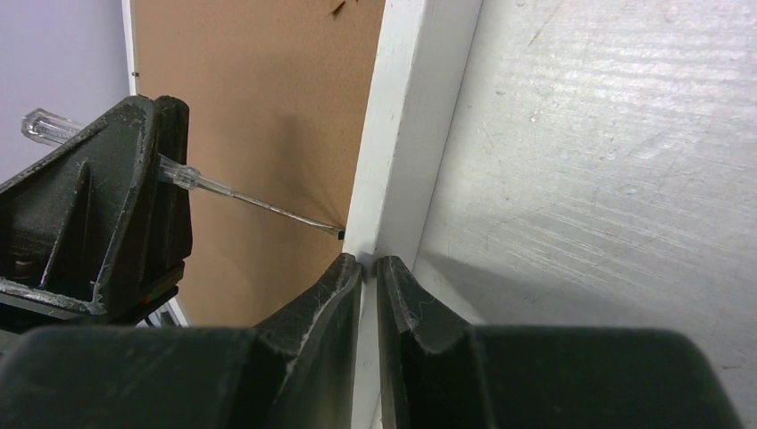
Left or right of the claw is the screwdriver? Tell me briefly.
Left, I think.
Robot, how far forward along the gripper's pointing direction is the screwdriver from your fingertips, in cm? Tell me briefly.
4.6 centimetres or so.
